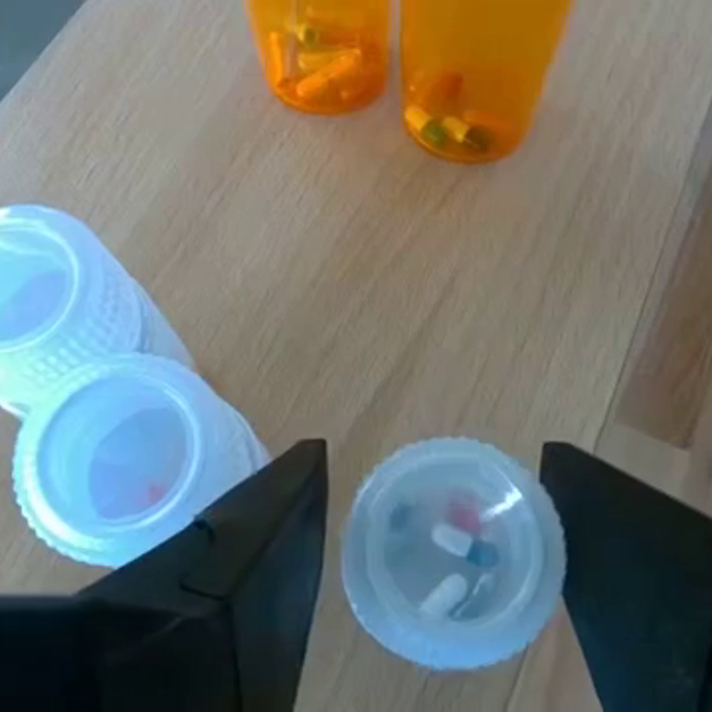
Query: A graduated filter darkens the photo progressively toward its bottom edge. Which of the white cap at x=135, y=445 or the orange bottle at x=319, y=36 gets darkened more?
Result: the white cap
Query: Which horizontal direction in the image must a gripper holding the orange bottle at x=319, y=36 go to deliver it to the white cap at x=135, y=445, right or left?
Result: left
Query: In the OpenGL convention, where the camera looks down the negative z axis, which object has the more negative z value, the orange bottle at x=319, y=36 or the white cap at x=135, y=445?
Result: the orange bottle
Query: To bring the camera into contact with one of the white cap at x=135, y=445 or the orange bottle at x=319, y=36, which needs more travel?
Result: the orange bottle
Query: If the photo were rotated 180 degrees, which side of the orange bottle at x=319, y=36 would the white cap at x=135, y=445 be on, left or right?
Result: right
